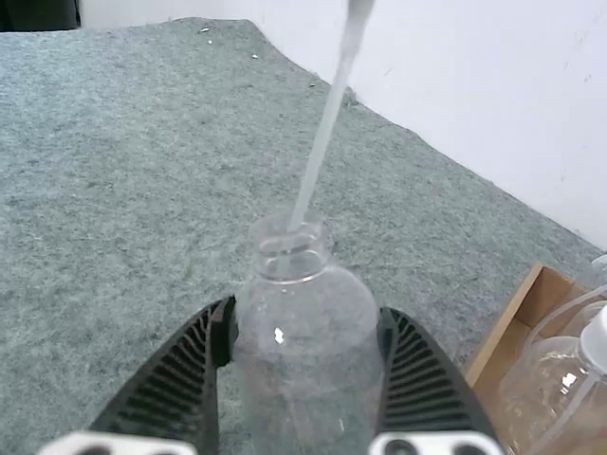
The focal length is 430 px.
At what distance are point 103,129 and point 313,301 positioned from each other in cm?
31.8

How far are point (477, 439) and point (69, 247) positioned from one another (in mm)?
268

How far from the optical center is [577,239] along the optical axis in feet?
1.294

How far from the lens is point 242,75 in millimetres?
500

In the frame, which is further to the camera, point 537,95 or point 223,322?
point 537,95

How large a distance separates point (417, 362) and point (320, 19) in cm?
52.3

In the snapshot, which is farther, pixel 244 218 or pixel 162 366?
pixel 244 218

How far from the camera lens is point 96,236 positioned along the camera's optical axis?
0.281 meters

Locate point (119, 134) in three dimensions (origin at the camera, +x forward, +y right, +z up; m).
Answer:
(0.365, -0.165, 0.081)

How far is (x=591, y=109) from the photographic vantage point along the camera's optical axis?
1.233 feet

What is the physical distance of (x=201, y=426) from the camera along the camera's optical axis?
3.22 inches

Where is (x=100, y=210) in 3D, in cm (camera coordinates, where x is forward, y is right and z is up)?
(29.5, -14.6, 1.2)

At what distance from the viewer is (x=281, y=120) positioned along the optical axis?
444mm

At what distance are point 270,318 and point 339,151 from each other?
12.88 inches

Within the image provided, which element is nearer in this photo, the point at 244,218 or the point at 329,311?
the point at 329,311

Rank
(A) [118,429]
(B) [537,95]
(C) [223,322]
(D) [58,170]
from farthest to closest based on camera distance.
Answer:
(B) [537,95], (D) [58,170], (C) [223,322], (A) [118,429]

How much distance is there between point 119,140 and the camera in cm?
35.8

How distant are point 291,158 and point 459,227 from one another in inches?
6.45

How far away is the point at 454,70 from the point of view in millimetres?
446

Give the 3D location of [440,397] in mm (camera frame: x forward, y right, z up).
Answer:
(88, 26, -34)

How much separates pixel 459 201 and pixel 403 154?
0.079 meters

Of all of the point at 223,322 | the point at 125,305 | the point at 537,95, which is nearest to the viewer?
the point at 223,322

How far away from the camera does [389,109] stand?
515 mm
